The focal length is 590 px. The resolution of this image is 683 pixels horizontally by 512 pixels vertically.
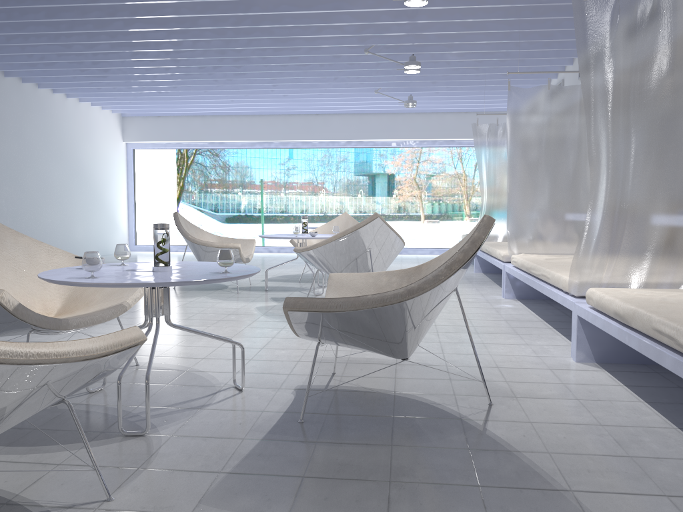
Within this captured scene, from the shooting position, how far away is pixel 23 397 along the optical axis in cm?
128

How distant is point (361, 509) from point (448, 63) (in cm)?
627

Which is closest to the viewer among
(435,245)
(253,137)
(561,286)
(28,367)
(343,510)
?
(28,367)

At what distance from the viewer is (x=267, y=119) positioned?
10.4 meters

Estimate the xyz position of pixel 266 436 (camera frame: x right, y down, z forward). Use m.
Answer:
(-0.26, 0.62, 2.02)

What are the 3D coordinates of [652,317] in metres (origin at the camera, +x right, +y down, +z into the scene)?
(1.13, 0.22, 2.15)

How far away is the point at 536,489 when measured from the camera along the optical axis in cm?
164

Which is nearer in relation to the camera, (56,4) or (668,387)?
(668,387)

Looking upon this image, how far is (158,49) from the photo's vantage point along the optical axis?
20.5 ft

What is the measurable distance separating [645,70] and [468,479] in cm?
231

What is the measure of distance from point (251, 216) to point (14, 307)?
10.2 meters

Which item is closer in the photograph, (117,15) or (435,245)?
(117,15)

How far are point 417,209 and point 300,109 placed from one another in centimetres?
341

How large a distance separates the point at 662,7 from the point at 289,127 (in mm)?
7960

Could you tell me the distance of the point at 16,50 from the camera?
6402mm

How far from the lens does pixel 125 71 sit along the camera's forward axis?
737 cm

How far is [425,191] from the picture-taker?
1197cm

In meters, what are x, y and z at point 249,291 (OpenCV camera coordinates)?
(-0.88, 0.34, 5.67)

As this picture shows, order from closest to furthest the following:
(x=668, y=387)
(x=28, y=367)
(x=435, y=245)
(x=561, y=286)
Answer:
1. (x=28, y=367)
2. (x=668, y=387)
3. (x=561, y=286)
4. (x=435, y=245)

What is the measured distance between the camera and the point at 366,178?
39.6 feet

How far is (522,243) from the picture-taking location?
17.1 feet

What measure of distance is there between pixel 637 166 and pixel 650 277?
0.57 meters

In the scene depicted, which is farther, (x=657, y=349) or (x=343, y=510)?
(x=657, y=349)
